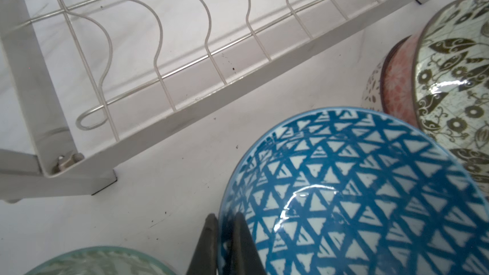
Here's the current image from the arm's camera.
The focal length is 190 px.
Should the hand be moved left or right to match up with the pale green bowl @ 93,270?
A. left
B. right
A
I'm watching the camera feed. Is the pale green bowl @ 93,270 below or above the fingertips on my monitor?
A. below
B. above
A
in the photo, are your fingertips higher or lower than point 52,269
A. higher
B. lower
A
